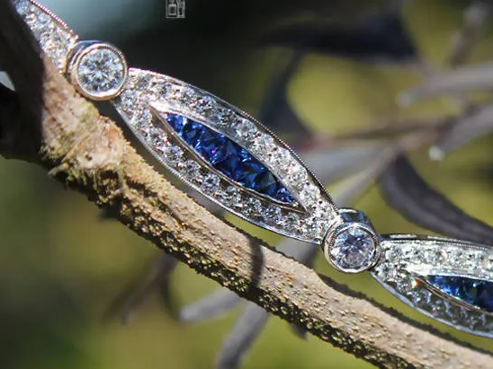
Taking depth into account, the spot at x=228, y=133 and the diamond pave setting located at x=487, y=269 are 2 centimeters apart.
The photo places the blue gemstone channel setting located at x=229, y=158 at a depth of 9 centimeters.
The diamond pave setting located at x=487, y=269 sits 10 centimeters from the camera.
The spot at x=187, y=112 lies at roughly 9 centimeters from the camera.
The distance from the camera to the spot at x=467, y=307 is 10 centimeters.
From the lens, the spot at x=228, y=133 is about 9 centimeters away.
